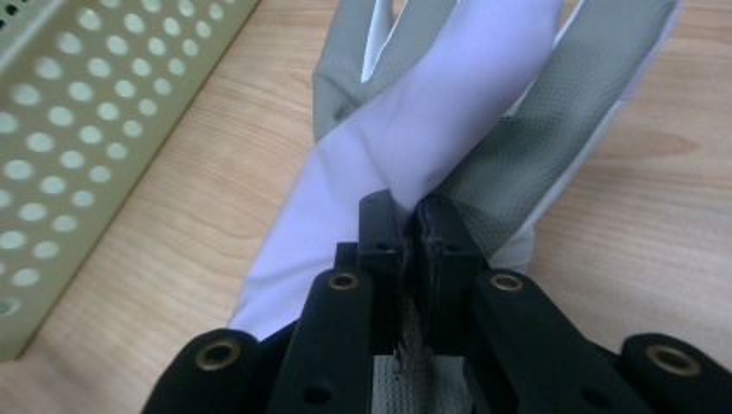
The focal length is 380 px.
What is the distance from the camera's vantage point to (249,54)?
0.240 meters

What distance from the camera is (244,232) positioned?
18.3cm

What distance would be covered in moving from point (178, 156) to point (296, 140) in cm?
7.6

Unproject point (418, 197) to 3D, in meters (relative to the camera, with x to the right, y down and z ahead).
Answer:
(0.014, -0.002, 0.097)

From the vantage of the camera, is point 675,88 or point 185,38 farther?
point 185,38

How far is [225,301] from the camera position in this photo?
0.170 m

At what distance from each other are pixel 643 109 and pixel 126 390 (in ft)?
0.818

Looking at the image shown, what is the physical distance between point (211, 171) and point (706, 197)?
0.218m

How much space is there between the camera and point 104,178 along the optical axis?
0.199 m

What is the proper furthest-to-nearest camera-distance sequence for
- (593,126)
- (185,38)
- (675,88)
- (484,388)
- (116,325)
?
(185,38) > (116,325) > (675,88) > (593,126) > (484,388)

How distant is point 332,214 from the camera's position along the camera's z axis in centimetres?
11.0

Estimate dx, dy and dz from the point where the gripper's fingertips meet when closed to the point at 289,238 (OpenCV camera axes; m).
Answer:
(-0.033, 0.004, 0.005)

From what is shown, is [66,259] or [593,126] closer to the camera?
[593,126]

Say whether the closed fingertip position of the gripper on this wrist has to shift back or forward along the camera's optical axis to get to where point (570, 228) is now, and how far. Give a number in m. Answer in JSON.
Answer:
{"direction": "forward", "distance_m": 0.025}

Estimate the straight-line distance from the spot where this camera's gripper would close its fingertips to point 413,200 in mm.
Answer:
18

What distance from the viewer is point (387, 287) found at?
0.075 m

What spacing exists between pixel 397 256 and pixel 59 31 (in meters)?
0.188

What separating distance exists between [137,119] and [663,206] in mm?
248

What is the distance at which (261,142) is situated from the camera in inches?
8.06

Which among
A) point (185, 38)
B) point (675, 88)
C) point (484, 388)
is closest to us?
point (484, 388)

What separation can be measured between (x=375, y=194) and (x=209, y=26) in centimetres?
19.6

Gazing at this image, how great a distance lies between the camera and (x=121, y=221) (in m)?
0.209

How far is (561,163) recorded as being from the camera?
0.098 metres

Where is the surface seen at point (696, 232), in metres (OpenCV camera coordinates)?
(0.112, 0.009, 0.126)

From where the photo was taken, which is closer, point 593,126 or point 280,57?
point 593,126

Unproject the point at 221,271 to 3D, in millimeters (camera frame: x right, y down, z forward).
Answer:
(-68, 31, 177)

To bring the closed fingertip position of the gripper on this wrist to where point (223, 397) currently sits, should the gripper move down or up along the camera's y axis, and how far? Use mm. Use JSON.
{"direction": "down", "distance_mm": 19}
